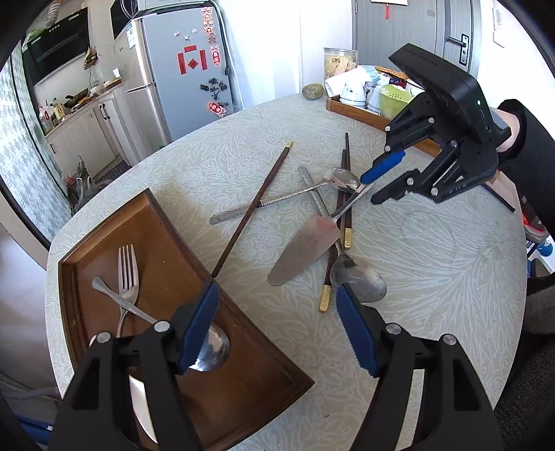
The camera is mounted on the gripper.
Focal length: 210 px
- Compute the depth of the metal spoon located at (213, 347) in camera coordinates. Give it in centimetres. Use a full sentence.
- The metal spoon located at (213, 347) lies at roughly 13.2 cm from the camera.
- Is the fridge located at (180, 69) less than 30 cm from the camera? Write 1 for yes and 0 for no.
- 0
- The stone located at (312, 91) to the fork located at (128, 273), how far in centimetres? Use a full sentence.
- The vector from the stone located at (312, 91) to the fork located at (128, 273) has a length of 54.5 cm.
- Looking from the camera, how much further away is the stone located at (312, 91) than the ridged-handled spoon located at (342, 178) in centimetres? Use a full sentence.
- Along the viewing axis, the stone located at (312, 91) lies beyond the ridged-handled spoon located at (342, 178) by 21.8 cm.
- please estimate depth for the fork located at (128, 273)
Give it in centimetres. Use a full sentence.
- Looking through the camera, the fork located at (128, 273) is about 17.1 cm away.
- Which lies at a shorter distance from the camera: the cake server located at (305, 246) or the spot at (237, 62)? Use a full sentence.
- Between the cake server located at (305, 246) and the spot at (237, 62), the one that comes first in depth is the cake server located at (305, 246).
- Measure the straight-line distance from the brown wooden tray located at (166, 243) to the fridge located at (180, 69). Give it in centimetres. Use a full sentence.
- The actual distance between the brown wooden tray located at (166, 243) and the fridge located at (180, 69) is close to 81.3 cm.
